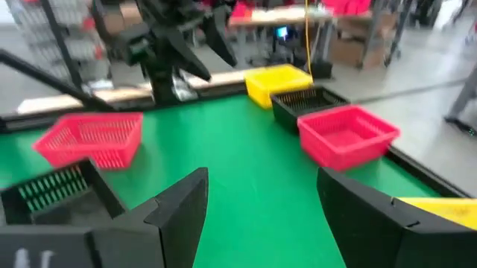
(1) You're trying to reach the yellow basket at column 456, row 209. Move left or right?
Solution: right
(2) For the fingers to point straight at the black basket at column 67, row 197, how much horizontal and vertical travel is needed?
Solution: left: 0.268 metres, down: 0.157 metres
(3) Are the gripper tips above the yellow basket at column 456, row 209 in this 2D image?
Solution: yes
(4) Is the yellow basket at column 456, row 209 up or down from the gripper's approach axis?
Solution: down
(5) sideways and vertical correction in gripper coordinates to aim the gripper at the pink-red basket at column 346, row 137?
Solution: right: 0.208 metres, down: 0.122 metres
